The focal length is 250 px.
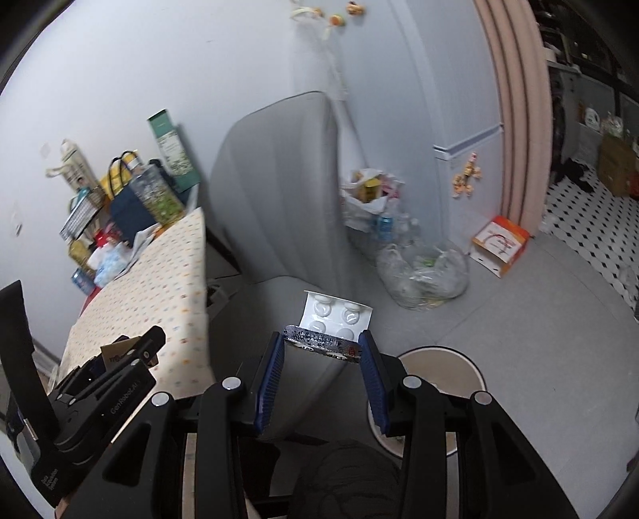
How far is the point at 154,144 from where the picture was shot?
0.74 metres

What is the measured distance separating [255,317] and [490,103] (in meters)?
1.14

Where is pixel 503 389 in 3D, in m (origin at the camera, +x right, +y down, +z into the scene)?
(0.649, 0.406, 0.609)

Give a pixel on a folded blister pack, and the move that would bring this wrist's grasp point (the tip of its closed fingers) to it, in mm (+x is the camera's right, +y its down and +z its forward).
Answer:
(332, 325), offset (6, -8, 3)

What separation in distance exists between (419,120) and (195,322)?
0.83 meters

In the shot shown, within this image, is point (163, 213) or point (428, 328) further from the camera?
point (428, 328)

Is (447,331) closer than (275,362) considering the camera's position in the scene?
No

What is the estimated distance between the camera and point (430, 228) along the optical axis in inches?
38.77

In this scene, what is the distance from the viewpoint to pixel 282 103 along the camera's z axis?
0.43 meters

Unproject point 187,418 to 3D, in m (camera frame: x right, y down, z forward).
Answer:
(-0.043, 0.047, 0.062)

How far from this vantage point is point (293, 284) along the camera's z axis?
0.70 metres

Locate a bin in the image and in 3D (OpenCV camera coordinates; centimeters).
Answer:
(475,367), at (31.0, 18.7, 38.8)

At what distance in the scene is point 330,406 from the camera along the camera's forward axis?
83.1 centimetres

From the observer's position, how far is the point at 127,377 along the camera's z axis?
99mm

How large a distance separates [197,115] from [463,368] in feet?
3.94

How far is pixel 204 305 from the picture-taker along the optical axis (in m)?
0.35

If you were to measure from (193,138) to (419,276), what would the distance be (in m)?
1.06

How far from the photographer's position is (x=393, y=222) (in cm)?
95.4

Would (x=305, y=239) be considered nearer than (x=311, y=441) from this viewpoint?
Yes
